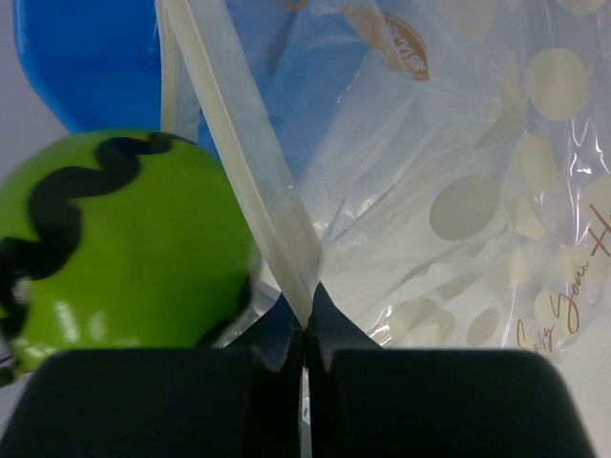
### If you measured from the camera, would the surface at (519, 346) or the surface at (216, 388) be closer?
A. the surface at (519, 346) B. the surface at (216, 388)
B

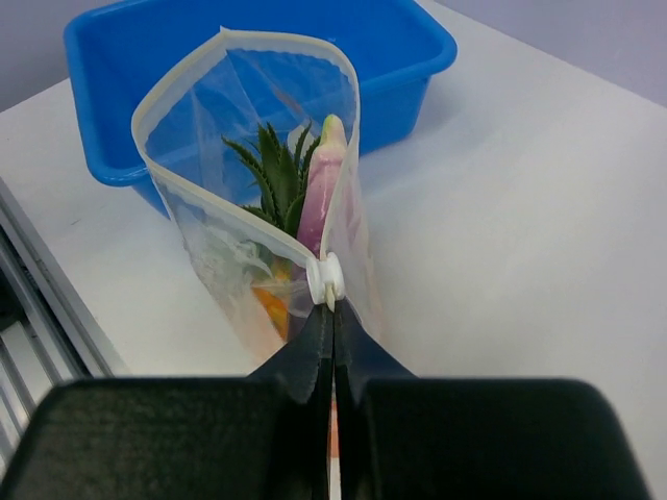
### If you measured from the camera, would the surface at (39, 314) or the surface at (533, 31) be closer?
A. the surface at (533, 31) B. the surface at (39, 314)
B

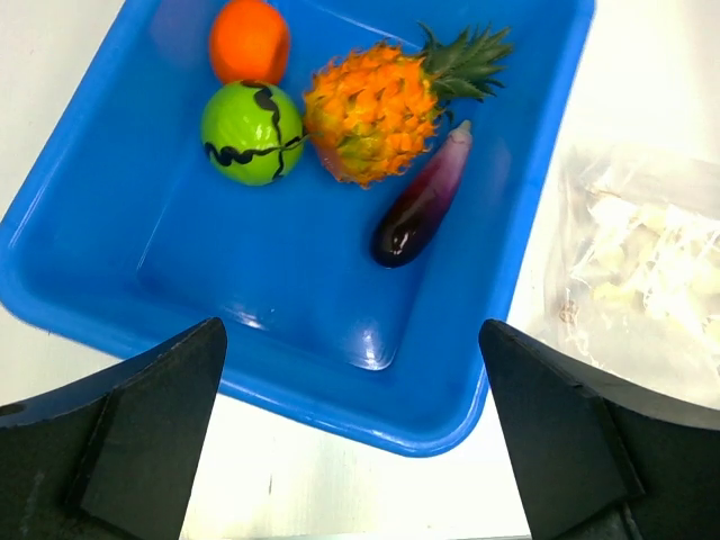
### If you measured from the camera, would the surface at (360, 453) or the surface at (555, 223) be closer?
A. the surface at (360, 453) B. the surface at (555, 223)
A

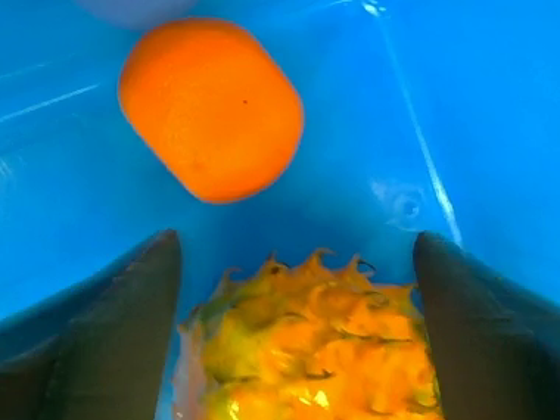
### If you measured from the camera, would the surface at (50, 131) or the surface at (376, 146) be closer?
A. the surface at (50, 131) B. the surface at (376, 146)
A

